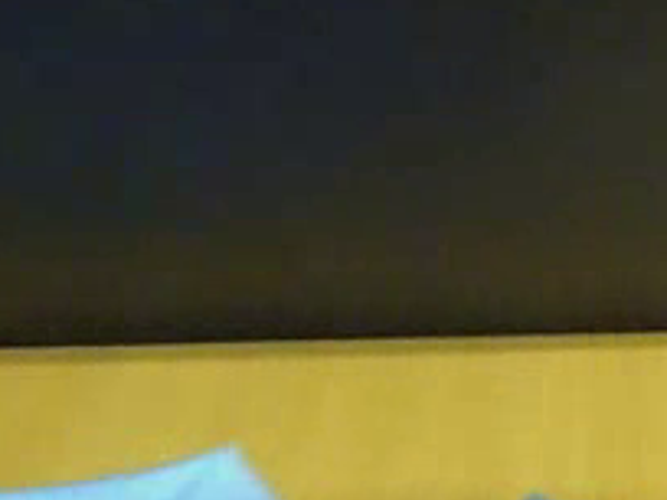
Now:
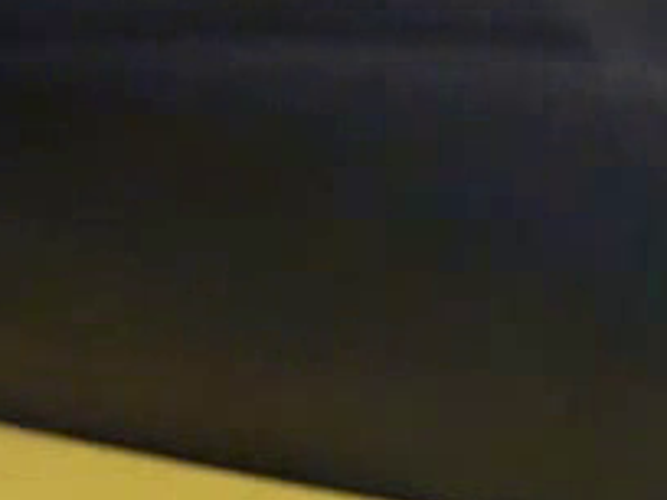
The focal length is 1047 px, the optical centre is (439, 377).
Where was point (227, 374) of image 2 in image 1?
out of view
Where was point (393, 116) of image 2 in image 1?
out of view
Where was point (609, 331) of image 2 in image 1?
out of view
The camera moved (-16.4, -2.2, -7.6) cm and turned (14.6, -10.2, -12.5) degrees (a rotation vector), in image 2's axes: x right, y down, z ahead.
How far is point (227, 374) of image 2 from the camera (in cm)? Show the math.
In image 1: out of view, so can't triangulate
Estimated depth ≈ 48.5 cm
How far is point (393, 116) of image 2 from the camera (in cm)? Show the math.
In image 1: out of view, so can't triangulate
Estimated depth ≈ 37.1 cm
